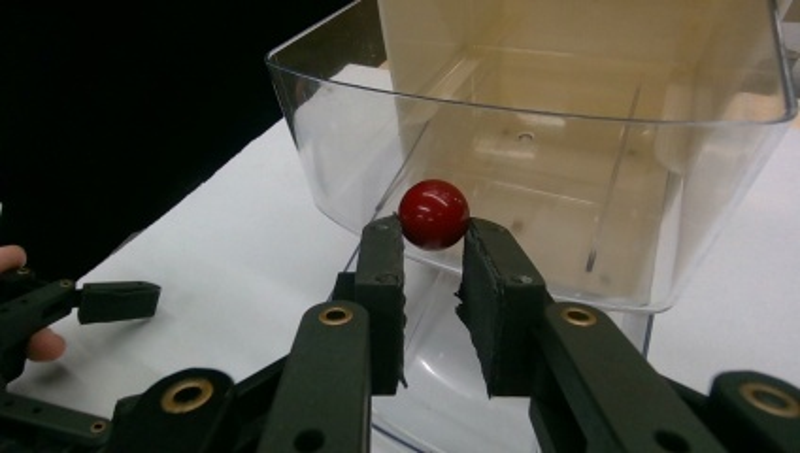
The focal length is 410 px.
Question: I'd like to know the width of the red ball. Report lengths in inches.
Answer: 0.7 inches

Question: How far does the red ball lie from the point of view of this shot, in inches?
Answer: 4.0 inches

